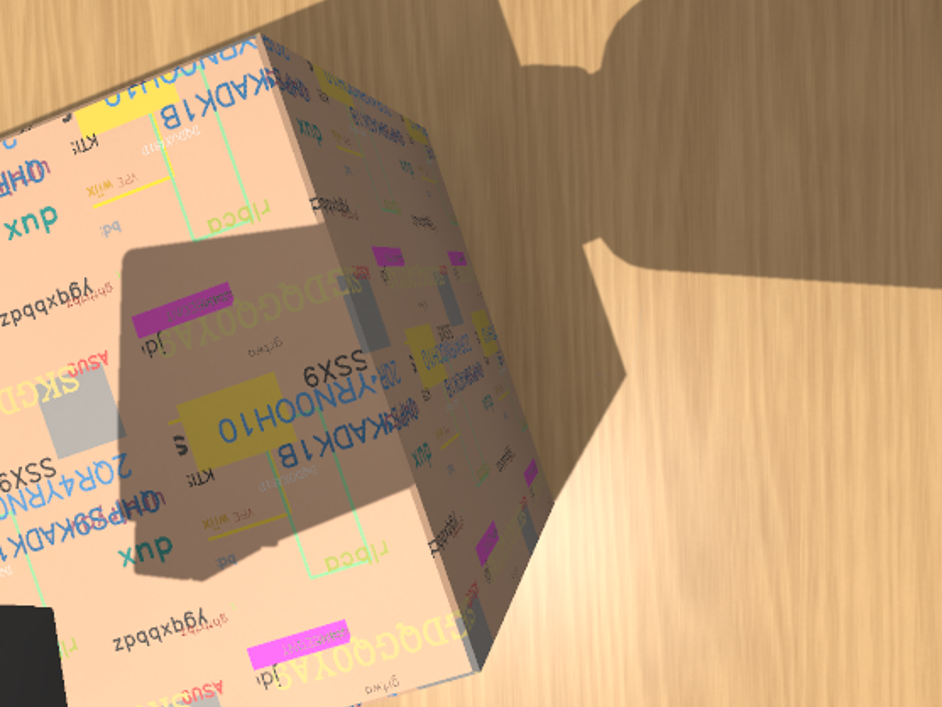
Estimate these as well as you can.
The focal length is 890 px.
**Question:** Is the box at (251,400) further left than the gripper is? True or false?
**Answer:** True.

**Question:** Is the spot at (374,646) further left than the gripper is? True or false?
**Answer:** True.

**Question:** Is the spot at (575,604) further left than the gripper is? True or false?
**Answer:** False.

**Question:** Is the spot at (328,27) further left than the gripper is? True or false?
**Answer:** True.

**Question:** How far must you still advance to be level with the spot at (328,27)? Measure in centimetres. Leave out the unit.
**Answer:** 13.8

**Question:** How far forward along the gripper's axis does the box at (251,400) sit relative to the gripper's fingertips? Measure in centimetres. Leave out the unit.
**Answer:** 3.0

